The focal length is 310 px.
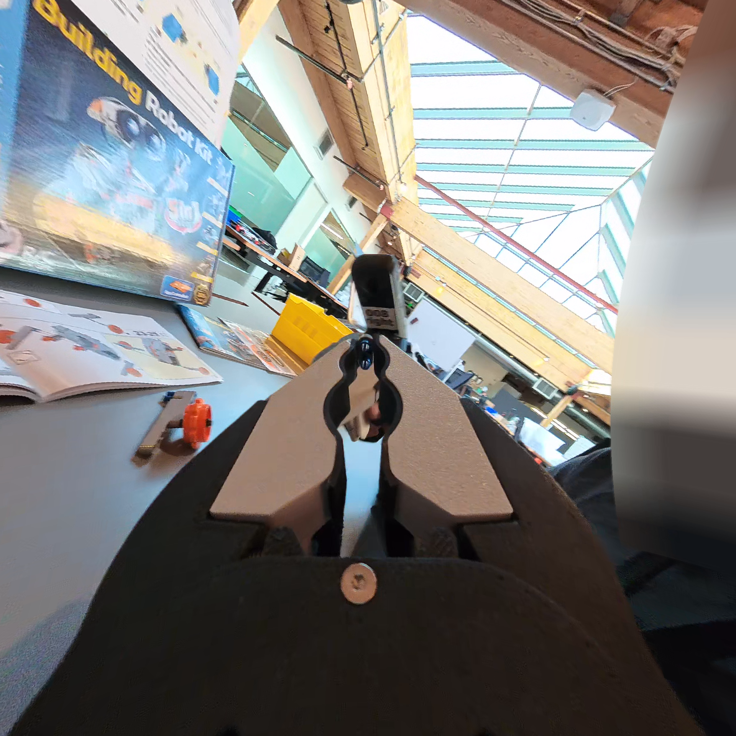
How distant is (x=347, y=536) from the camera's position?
280 millimetres

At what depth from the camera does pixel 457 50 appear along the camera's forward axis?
150.62 inches

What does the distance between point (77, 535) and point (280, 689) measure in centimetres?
17.6

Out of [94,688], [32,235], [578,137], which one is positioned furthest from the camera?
[578,137]

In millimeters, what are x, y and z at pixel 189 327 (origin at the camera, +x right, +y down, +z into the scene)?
(-257, -59, 444)

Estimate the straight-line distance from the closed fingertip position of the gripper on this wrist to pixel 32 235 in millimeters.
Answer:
322

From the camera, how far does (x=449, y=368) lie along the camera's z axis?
409.5cm

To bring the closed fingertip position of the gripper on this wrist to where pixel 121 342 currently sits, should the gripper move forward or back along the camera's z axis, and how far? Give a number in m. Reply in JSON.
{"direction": "forward", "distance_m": 0.151}

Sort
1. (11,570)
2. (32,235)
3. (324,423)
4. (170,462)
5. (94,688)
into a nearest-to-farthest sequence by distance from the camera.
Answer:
(94,688) → (324,423) → (11,570) → (170,462) → (32,235)

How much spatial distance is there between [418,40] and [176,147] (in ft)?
17.492

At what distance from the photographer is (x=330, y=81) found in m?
4.776

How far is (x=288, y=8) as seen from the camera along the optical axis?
3.762 metres

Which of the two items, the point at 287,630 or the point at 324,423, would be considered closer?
the point at 287,630

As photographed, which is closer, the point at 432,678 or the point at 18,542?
the point at 432,678

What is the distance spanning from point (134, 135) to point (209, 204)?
0.400 feet

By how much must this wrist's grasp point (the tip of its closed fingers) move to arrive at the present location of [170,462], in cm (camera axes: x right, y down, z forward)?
(-14.3, 8.3, 7.1)

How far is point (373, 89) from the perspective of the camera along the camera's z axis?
4.095 meters

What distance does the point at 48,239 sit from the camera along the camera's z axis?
27.4cm

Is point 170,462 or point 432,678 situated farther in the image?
point 170,462

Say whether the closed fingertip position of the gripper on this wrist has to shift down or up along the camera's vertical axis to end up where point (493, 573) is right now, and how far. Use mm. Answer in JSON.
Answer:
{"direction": "down", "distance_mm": 48}

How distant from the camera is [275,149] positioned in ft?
16.161

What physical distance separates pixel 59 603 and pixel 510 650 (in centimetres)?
17.9

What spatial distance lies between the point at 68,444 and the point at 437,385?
0.735ft

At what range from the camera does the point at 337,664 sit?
4.2 cm

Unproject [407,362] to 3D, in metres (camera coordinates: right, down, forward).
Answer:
(0.014, -0.002, 0.113)

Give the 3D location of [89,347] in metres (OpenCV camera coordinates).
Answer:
(-0.231, -0.017, 0.257)

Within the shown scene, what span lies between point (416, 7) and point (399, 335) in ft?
11.039
